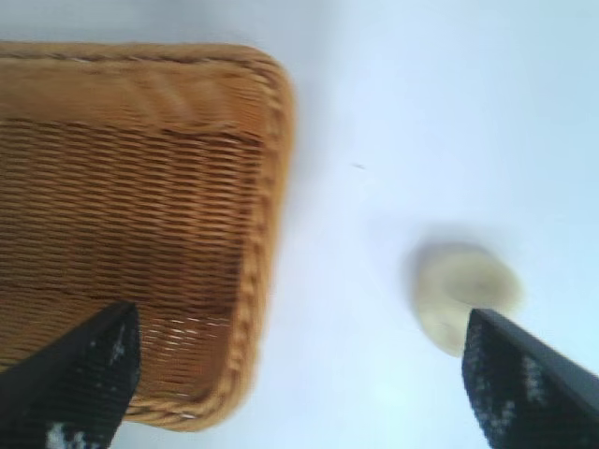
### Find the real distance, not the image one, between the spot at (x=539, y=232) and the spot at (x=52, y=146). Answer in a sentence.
The 3D distance between the spot at (x=539, y=232) and the spot at (x=52, y=146) comes to 32.8 centimetres.

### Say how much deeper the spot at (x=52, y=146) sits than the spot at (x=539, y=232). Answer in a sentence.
The distance from the camera to the spot at (x=52, y=146) exceeds that to the spot at (x=539, y=232) by 4.5 centimetres.

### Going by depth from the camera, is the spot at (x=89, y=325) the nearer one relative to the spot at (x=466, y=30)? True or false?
true

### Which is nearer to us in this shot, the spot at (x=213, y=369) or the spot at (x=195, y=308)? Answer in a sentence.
Looking at the spot at (x=213, y=369) and the spot at (x=195, y=308), the camera sits closer to the spot at (x=213, y=369).

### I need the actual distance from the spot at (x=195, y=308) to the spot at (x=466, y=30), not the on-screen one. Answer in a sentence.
The spot at (x=466, y=30) lies at a distance from the spot at (x=195, y=308) of about 25.1 centimetres.

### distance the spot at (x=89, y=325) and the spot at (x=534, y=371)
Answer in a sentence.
The vector from the spot at (x=89, y=325) to the spot at (x=534, y=371) has a length of 8.9 centimetres.

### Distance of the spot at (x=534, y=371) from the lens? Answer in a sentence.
The spot at (x=534, y=371) is at a depth of 9.1 centimetres.

